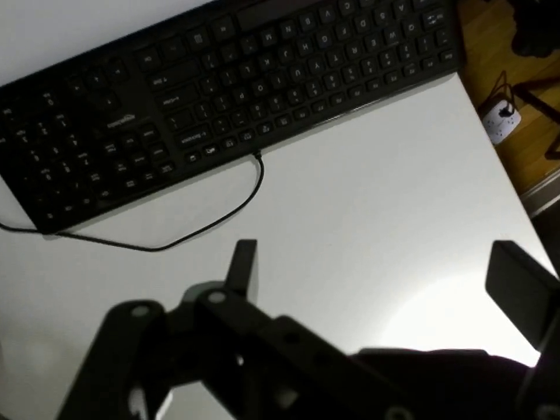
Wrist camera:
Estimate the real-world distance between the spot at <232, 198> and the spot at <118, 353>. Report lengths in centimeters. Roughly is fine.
37 centimeters
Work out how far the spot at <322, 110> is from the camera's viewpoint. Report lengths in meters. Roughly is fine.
0.42 meters
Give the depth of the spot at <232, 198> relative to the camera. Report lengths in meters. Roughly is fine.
0.46 meters
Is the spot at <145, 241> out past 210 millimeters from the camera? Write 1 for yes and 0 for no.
1
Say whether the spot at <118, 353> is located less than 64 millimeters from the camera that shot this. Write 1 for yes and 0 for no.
0
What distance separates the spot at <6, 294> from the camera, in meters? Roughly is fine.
0.47 meters
